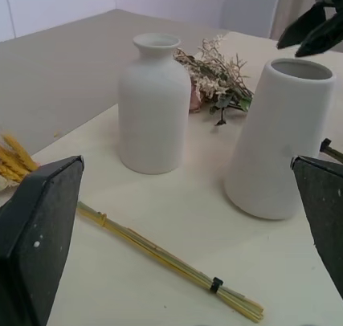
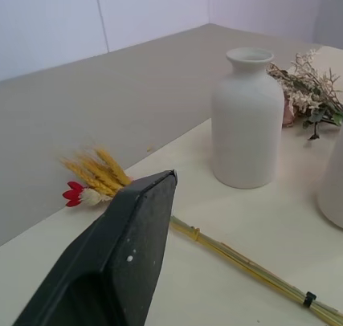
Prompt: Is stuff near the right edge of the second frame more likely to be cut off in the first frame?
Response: no

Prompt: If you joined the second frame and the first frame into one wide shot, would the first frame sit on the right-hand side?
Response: yes

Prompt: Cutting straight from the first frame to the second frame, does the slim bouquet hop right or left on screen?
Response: right

